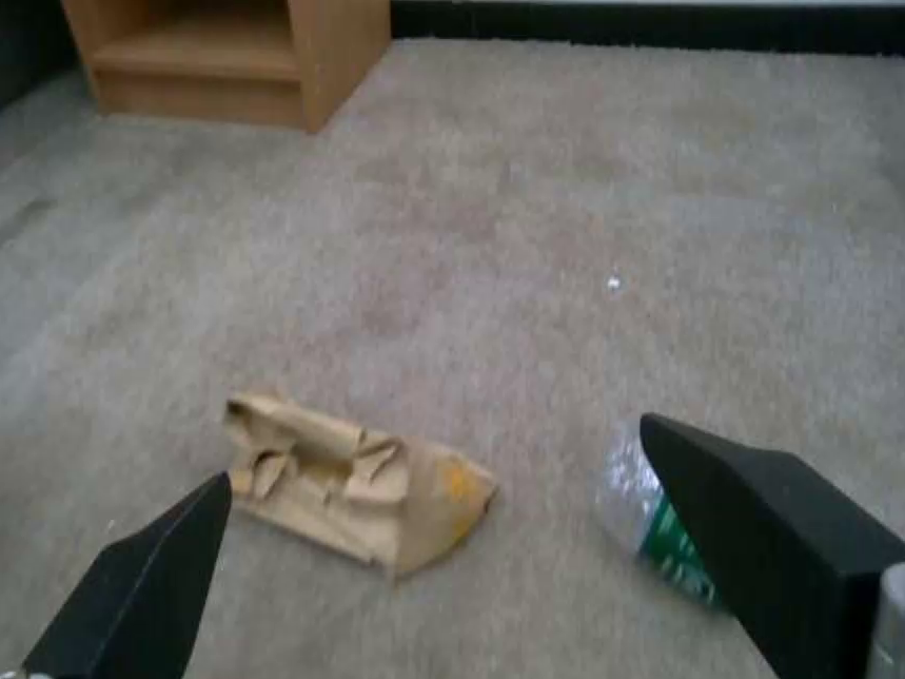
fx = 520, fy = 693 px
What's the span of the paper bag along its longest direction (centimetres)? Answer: Estimated 16.0 centimeters.
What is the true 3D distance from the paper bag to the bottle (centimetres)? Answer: 16.2 centimeters or so.
